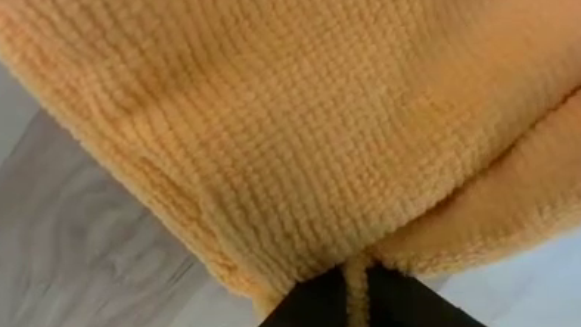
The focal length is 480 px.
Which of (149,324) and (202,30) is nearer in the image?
(202,30)

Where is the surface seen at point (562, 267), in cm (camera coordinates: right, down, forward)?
(7.5, 2.9, 12.7)

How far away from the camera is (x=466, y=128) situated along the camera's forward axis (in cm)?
9.2

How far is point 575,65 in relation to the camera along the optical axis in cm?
9.3

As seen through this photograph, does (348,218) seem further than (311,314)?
Yes

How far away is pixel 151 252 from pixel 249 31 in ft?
0.159

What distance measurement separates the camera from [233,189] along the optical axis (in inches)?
3.43

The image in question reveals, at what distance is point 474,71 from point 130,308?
3.41 inches

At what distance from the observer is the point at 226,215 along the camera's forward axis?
8.8cm

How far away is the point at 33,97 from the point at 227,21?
35 millimetres

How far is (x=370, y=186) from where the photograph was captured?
0.302 feet

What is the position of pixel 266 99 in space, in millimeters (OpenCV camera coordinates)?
(-4, -11, 86)

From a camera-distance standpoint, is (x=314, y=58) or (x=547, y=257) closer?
(x=314, y=58)

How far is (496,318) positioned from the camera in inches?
5.23

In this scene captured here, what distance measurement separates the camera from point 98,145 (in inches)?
3.31

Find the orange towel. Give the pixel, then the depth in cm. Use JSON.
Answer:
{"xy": [329, 257], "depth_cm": 9.5}

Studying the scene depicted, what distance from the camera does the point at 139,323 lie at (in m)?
0.105
